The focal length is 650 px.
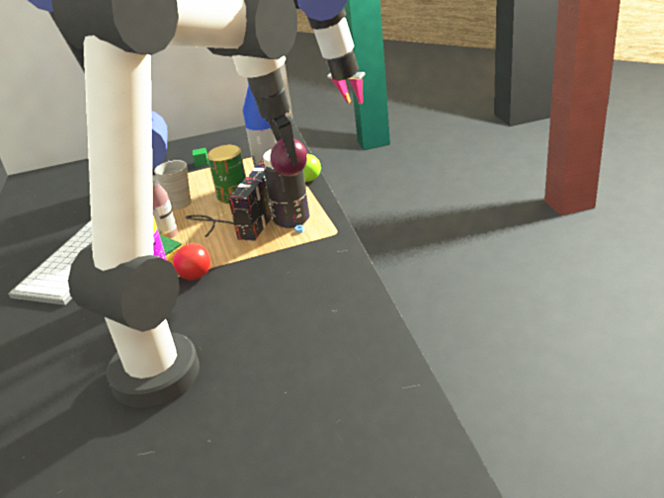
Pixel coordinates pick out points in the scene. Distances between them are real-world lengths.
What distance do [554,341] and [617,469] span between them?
0.44 m

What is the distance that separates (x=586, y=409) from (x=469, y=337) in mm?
385

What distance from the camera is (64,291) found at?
116.2cm

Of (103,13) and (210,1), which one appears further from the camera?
(210,1)

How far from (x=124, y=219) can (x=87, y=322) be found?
0.37 meters

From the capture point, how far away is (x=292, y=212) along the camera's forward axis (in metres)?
1.27

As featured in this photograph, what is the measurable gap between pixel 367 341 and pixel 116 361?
38.0 centimetres

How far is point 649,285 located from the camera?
2.06 m

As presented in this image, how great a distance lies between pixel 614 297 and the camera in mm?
2023

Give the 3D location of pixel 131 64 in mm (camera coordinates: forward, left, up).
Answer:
(764, 240, 221)

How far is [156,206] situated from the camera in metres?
1.27

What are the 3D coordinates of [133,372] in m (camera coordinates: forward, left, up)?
(0.915, 0.285, -0.177)

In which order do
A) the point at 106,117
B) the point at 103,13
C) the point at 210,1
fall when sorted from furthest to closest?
the point at 210,1 → the point at 106,117 → the point at 103,13

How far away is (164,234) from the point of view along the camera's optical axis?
1304 mm

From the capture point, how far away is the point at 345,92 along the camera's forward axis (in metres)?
1.52

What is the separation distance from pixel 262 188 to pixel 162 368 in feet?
1.56

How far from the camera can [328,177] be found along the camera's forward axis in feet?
9.63

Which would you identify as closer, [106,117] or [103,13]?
[103,13]

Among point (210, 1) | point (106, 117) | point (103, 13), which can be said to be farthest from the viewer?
point (210, 1)

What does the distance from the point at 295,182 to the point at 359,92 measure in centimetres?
36.2

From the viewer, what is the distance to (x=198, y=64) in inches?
67.49

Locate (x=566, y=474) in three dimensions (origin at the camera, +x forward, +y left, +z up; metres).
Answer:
(1.519, -0.537, -0.518)
